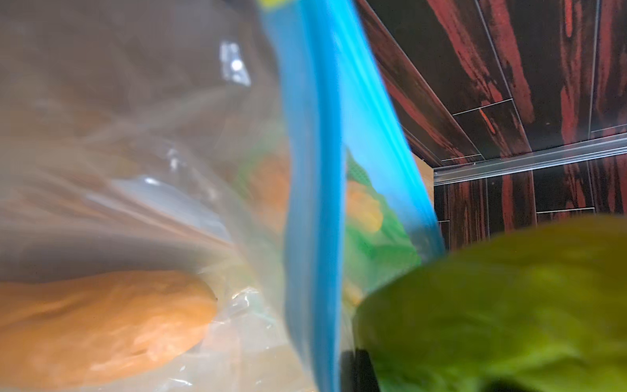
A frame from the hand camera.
- farther from camera (the spot at column 343, row 386 vs the spot at column 438, row 129): the spot at column 438, row 129
- the spot at column 519, row 43 vs the spot at column 497, row 160 closest: the spot at column 519, row 43
- the spot at column 493, row 38 observed depth: 351 mm
- the spot at column 456, row 187 z-depth: 771 mm
